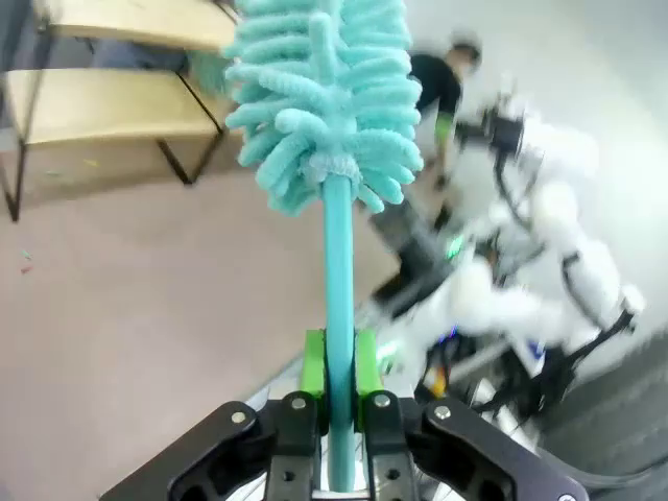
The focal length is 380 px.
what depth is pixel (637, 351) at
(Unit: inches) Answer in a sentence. From where the picture was taken, pixel (637, 351) is about 108.4 in away.
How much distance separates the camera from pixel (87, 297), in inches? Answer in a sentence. Pixel (87, 297) sits 19.4 in from the camera.
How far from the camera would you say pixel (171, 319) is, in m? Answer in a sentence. Pixel (171, 319) has a depth from the camera of 0.583 m.
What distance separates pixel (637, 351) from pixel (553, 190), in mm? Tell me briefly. Straight-line distance, pixel (637, 351) to pixel (553, 190): 3439 mm.
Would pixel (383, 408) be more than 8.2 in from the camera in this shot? No
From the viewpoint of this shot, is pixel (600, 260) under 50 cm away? No
